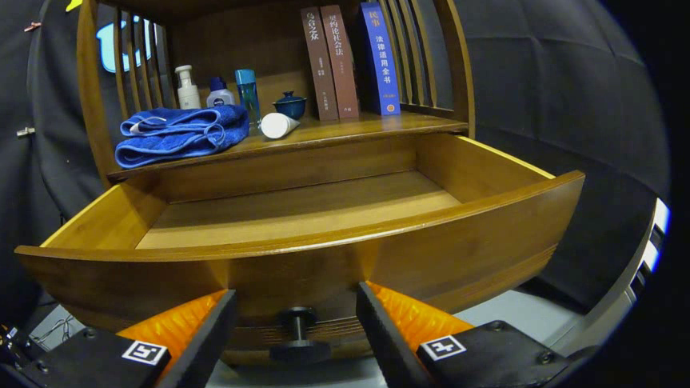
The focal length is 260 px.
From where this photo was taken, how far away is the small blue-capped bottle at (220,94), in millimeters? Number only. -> 465
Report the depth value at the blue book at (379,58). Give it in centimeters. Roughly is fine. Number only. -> 43
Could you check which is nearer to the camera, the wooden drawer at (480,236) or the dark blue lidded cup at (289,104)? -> wooden drawer
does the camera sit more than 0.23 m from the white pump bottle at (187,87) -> Yes.
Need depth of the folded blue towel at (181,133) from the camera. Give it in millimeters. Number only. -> 283
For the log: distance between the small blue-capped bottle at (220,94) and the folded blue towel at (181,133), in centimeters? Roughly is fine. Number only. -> 24
